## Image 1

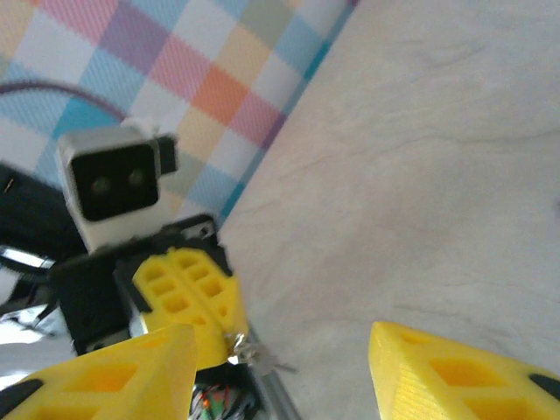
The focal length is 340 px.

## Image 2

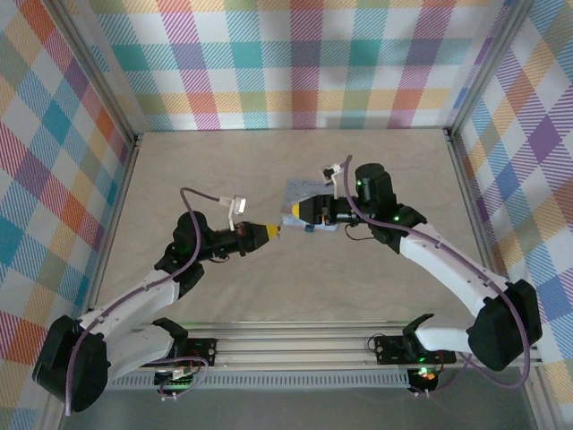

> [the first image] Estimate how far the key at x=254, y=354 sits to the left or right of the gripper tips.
Around 1.2cm to the left.
